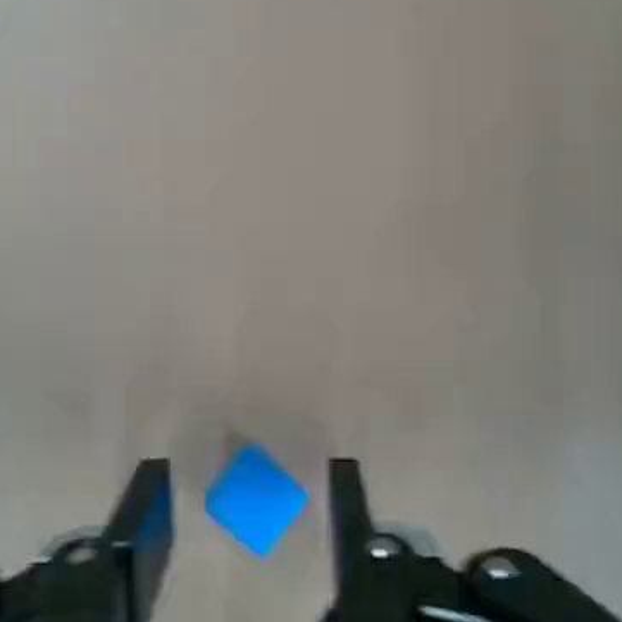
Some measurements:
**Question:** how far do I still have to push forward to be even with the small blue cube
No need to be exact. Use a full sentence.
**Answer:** Measured along the approach axis, the fingertips are short of the small blue cube by 3 centimeters.

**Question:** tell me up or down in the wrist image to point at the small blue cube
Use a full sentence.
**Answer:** In the camera picture, the vertical way to aim at the small blue cube is down.

